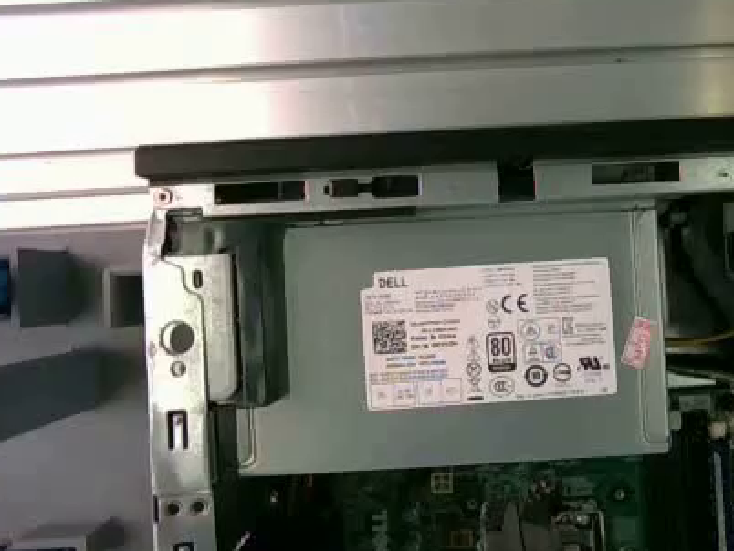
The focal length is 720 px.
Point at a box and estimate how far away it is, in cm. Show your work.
Pixel: (459, 338)
Opposite edges: (289, 347), (659, 326)
Apparent size = √((659 - 289)² + (347 - 326)²) = 371 px
Real size ≈ 11.4 cm
Distance = focal length × real size / apparent size = 720 × 11.4 / 371 = 22.1 cm
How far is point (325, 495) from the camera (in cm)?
35.4
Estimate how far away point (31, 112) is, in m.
0.378
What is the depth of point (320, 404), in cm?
22.0
